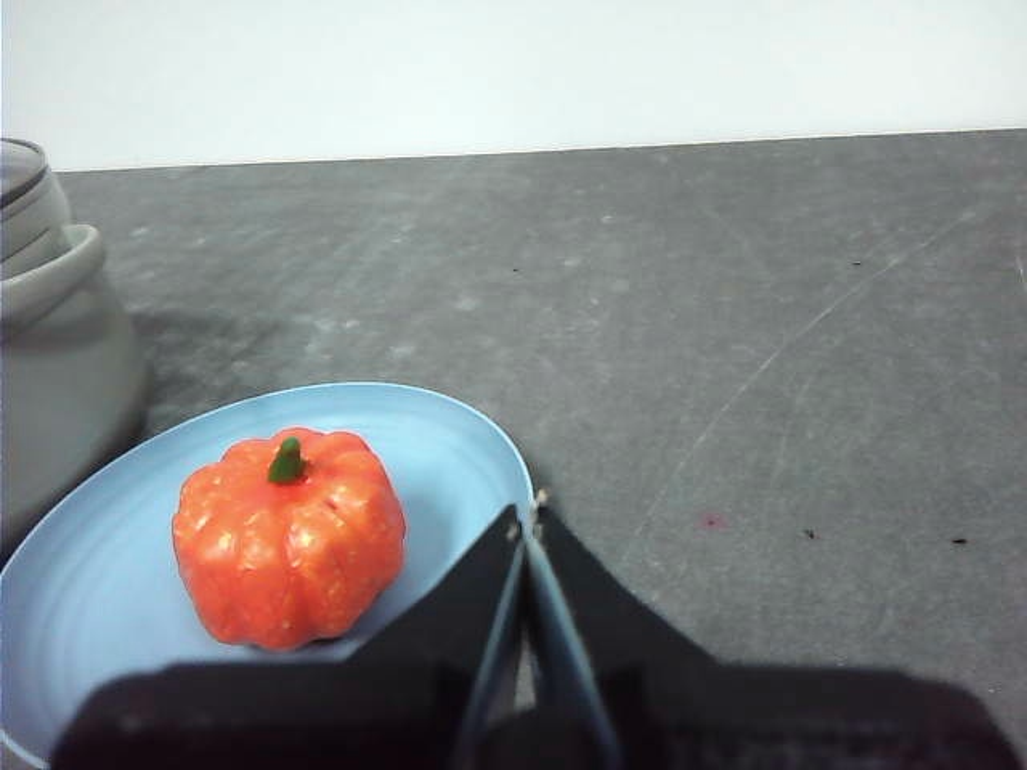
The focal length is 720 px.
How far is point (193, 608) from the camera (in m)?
0.277
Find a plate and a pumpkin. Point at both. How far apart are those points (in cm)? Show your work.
Plate: pixel (97, 594), depth ≈ 28.5 cm
Pumpkin: pixel (289, 538), depth ≈ 23.0 cm
Offset in the image plane ≈ 9.9 cm
Depth offset = 28.5 - 23.0 = 5.5 cm
Total distance = sqrt(offset in the image plane^2 + depth offset^2) = sqrt(9.9^2 + 5.5^2) = 11.3 cm
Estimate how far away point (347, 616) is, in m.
0.240
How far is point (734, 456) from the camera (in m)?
0.321
